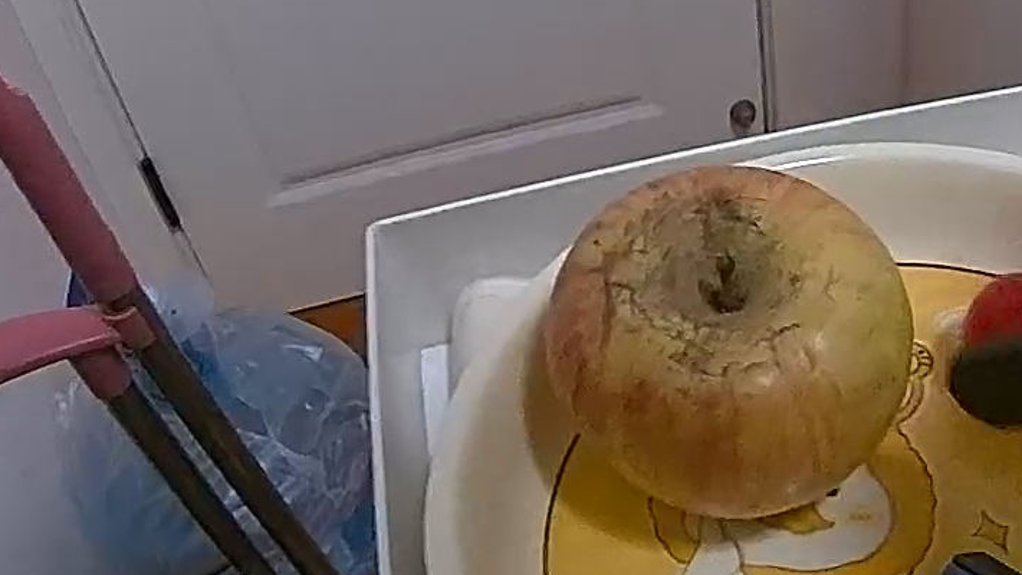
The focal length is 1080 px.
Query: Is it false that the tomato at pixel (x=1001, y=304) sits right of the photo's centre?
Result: no
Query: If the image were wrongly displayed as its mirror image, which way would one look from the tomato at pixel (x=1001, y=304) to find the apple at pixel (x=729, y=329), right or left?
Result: right
